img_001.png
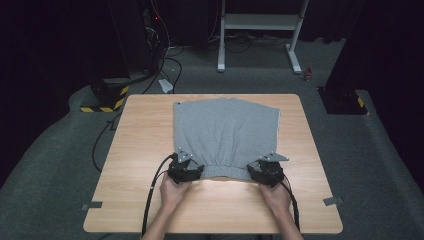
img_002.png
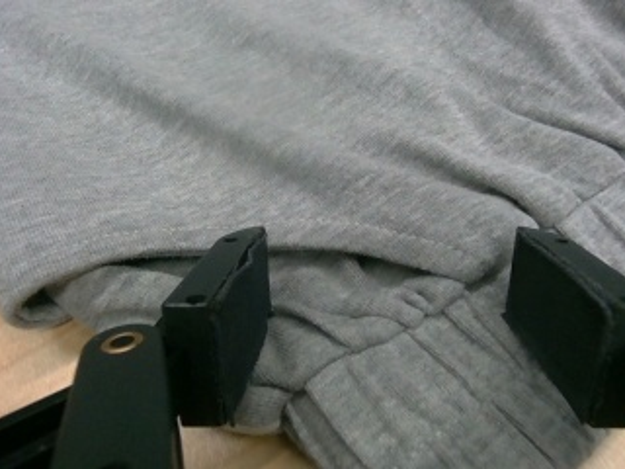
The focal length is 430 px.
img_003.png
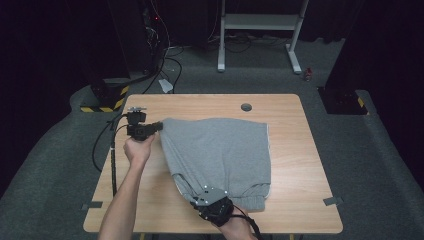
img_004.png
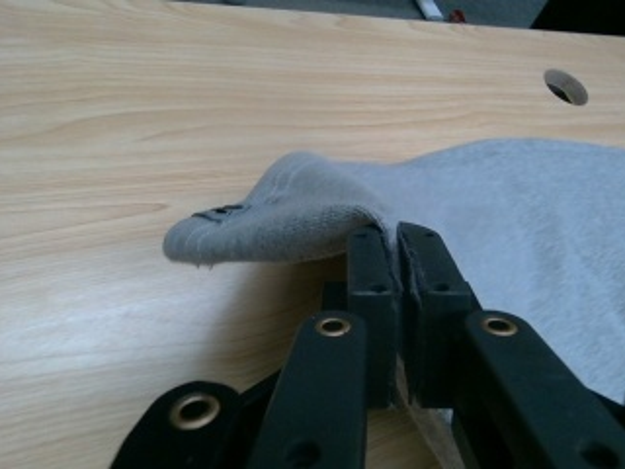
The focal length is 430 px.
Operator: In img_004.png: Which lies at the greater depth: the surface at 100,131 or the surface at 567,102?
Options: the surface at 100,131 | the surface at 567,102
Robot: the surface at 567,102
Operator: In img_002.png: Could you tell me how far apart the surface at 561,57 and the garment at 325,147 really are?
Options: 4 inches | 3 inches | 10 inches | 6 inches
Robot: 4 inches
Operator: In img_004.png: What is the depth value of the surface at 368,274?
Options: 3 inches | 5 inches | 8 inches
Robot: 3 inches
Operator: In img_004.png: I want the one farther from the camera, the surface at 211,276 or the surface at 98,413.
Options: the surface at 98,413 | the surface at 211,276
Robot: the surface at 211,276
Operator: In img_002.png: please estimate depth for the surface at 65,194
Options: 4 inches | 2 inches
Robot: 4 inches
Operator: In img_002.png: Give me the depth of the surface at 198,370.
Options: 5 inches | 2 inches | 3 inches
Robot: 3 inches
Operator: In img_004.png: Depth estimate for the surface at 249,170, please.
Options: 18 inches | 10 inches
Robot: 10 inches
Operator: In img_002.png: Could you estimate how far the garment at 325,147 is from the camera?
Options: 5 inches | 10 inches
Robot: 5 inches
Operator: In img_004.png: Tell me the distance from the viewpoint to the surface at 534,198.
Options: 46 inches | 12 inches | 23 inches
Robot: 12 inches
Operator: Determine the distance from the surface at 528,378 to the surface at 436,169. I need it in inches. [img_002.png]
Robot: 2 inches.
